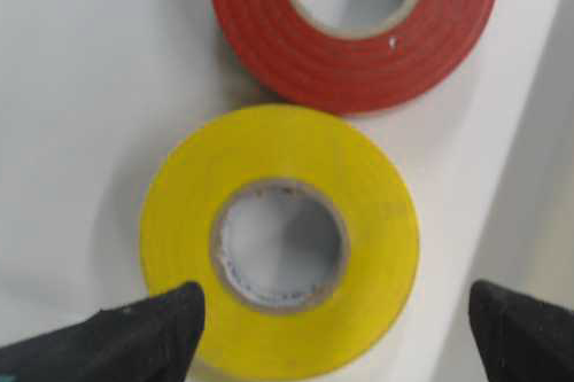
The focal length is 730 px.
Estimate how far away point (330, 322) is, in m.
0.20
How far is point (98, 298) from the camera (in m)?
0.21
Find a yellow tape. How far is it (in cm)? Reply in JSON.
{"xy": [253, 143], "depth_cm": 18.9}
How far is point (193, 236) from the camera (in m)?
0.19
